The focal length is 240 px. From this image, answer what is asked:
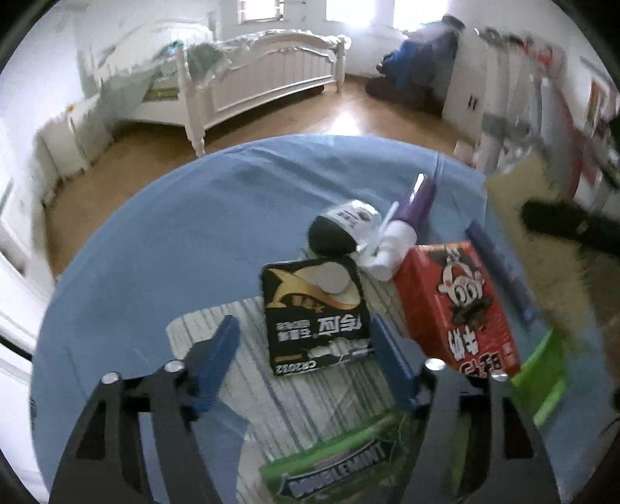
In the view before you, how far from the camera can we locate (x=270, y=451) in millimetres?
84

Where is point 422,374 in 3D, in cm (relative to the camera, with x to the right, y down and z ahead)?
(4.1, 4.0, 6.9)

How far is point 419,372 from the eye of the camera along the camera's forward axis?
0.070 metres

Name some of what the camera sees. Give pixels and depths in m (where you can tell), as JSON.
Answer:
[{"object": "crushed can", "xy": [341, 229], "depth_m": 0.131}, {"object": "white bed", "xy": [252, 78], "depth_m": 1.233}, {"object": "red milk carton", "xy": [457, 302], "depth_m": 0.098}, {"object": "purple-and-white bottle", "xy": [403, 229], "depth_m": 0.134}, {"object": "green gum pack", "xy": [341, 465]}, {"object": "blue cloth", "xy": [154, 252], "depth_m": 0.142}]

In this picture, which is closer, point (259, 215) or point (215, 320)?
point (215, 320)

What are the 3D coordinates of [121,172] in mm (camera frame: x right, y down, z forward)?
(-1302, -612, 1242)

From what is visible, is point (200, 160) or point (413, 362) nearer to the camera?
point (413, 362)

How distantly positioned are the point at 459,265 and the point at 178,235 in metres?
0.179

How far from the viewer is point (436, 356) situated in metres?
0.094

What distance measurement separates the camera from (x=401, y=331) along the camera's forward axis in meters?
0.119

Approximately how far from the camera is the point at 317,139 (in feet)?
0.724

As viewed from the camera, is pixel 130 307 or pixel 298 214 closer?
pixel 130 307

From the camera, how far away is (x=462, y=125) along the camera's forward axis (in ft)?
5.668

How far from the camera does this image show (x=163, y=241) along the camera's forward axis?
14.7cm

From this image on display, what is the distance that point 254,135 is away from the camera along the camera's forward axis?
55.32 inches

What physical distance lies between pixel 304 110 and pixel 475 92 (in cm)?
166.0

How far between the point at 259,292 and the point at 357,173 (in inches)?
5.18

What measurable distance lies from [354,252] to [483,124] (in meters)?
0.760
